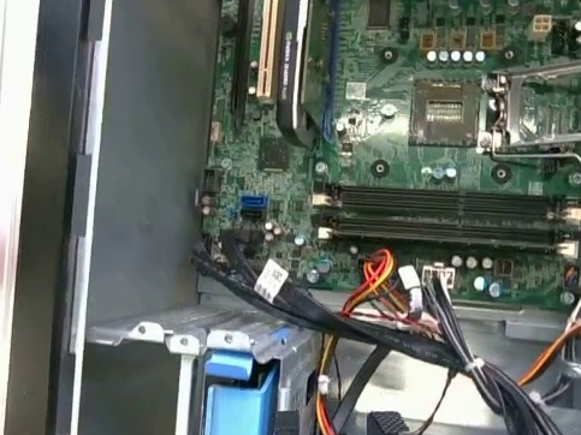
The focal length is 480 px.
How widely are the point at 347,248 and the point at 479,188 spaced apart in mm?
91

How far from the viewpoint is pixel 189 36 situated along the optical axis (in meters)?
0.31

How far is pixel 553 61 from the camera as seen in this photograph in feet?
0.96

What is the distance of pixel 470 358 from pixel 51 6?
0.24 m

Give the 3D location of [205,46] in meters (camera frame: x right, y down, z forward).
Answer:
(-0.058, -0.115, 0.332)

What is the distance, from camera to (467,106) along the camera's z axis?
0.30 meters

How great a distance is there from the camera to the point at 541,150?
287 millimetres

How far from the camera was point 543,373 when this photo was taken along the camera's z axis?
10.52 inches

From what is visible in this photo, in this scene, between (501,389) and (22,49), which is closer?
(501,389)

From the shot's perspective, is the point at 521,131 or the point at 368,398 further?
the point at 368,398

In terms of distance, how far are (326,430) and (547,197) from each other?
18.8 centimetres

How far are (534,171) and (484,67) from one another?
0.238ft

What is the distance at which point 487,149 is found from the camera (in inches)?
11.62

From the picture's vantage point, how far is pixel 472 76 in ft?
0.99

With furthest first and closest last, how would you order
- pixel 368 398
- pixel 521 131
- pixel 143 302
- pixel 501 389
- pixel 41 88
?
1. pixel 368 398
2. pixel 521 131
3. pixel 143 302
4. pixel 501 389
5. pixel 41 88

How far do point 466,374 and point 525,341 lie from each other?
0.248ft

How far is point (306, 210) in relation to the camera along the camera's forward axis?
31.9 centimetres

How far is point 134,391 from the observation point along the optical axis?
0.861ft

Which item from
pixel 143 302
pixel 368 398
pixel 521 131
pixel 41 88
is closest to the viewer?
pixel 41 88

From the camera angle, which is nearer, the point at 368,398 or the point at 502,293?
the point at 502,293

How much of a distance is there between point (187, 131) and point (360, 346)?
0.597 ft

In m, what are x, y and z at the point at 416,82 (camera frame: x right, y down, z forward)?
(0.081, -0.087, 0.310)

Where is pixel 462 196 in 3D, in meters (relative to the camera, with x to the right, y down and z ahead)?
(0.106, -0.013, 0.292)
